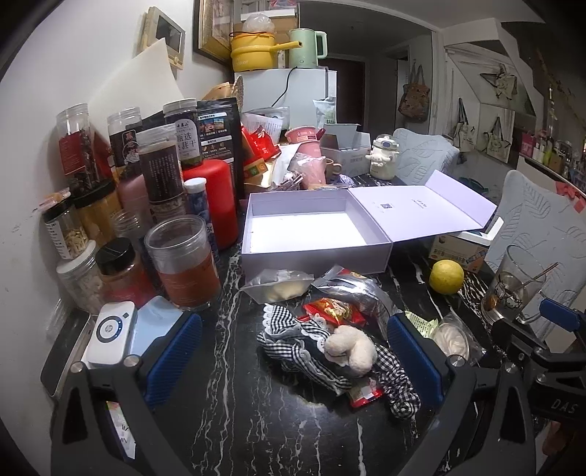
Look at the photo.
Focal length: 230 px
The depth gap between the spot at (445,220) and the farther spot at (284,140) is 0.340m.
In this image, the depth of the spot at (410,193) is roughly 0.456m.
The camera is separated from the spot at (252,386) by 0.204m.
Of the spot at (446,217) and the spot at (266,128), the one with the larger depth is the spot at (266,128).
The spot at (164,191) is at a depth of 0.264m.
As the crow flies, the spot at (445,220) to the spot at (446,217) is 0.015m.
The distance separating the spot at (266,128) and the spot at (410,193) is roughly 0.441m.
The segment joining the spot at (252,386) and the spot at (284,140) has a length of 0.700m.
